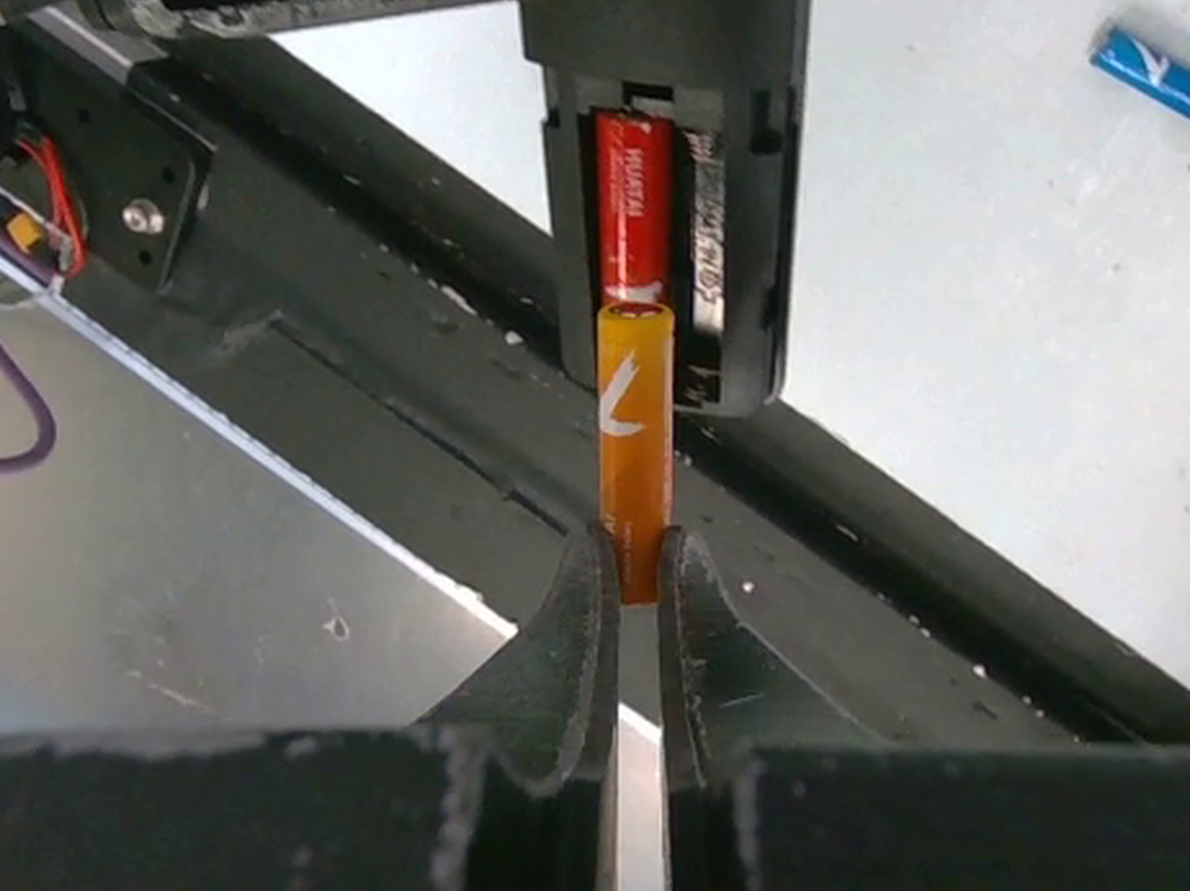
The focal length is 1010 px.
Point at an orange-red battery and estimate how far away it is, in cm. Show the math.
Position in the image: (632, 145)
Edge pixels: (598, 207), (668, 207)
Size in pixels = 668 − 598 = 70 px
Actual size ≈ 1.0 cm
Depth = focal length × actual size ÷ size in pixels = 1010 × 1.0 ÷ 70 = 14.4 cm
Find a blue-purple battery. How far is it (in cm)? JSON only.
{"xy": [1124, 55], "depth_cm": 26.3}
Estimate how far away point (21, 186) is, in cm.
40.2
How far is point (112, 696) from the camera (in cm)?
57.0
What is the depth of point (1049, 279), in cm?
30.4
